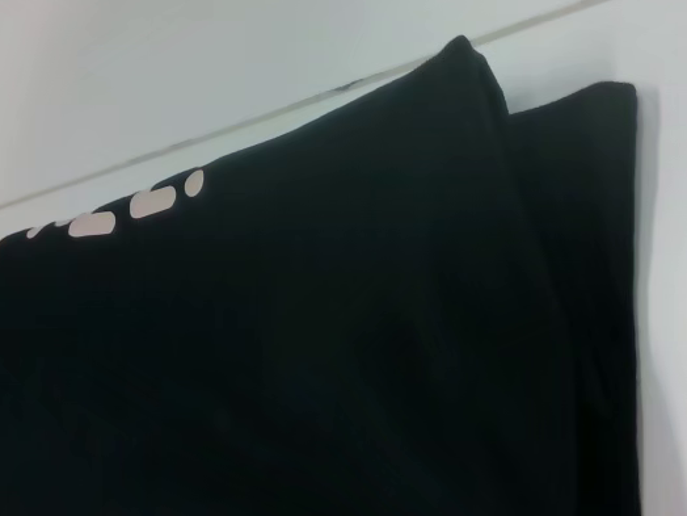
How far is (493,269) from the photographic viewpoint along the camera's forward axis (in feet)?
0.877

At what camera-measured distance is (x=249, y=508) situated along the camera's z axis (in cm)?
27.0

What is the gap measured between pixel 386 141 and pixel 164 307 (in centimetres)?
12.0

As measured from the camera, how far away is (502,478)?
23.1cm

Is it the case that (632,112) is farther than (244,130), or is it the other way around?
(244,130)

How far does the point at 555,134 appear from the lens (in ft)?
0.938

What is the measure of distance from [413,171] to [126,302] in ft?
0.483

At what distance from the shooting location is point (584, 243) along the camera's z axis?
26.1 cm

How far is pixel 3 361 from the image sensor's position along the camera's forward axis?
0.390 meters

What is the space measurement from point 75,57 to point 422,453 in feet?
1.543

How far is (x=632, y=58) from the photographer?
1.001 ft

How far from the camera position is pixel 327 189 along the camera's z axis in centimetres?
32.0

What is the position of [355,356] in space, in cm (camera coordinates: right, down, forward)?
(0.4, 3.5, 28.0)

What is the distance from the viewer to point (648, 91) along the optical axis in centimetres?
29.2

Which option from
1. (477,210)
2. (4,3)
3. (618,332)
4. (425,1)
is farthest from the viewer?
(4,3)

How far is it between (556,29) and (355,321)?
154 millimetres

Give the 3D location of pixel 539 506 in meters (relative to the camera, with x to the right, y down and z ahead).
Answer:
(0.055, 0.069, 0.224)

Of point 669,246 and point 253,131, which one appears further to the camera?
point 253,131

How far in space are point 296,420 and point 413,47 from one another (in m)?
0.194

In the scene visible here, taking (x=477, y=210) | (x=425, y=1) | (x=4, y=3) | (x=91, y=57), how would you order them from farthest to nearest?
(x=4, y=3) > (x=91, y=57) > (x=425, y=1) > (x=477, y=210)

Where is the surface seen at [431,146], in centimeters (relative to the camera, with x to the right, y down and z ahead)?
(3.4, -4.3, 30.3)

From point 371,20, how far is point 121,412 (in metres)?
0.232
